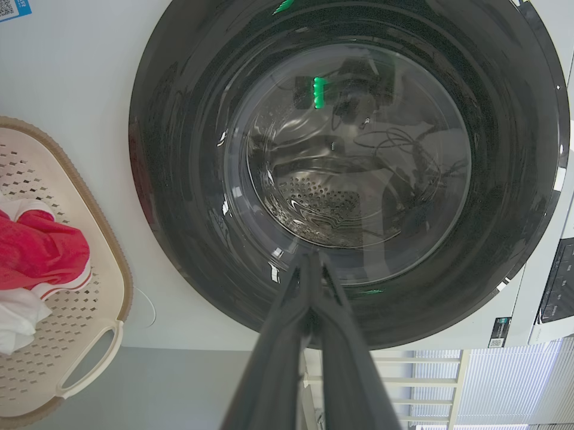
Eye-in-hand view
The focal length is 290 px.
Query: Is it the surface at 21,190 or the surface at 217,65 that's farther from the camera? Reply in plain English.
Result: In this photo, of the surface at 21,190 and the surface at 217,65, the more distant one is the surface at 21,190.
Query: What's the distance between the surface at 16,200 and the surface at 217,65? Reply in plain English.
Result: The straight-line distance between the surface at 16,200 and the surface at 217,65 is 0.286 m.
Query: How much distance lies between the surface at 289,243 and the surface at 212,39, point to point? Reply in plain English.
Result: The 3D distance between the surface at 289,243 and the surface at 212,39 comes to 0.253 m.
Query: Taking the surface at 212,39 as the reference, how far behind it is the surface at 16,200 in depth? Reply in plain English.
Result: Seen from the camera, the surface at 16,200 lies further off than the surface at 212,39 by about 0.095 m.
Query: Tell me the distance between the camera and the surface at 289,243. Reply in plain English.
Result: The distance from the camera to the surface at 289,243 comes out to 0.404 m.
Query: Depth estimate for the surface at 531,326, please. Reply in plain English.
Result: From the lens, the surface at 531,326 is about 0.368 m away.
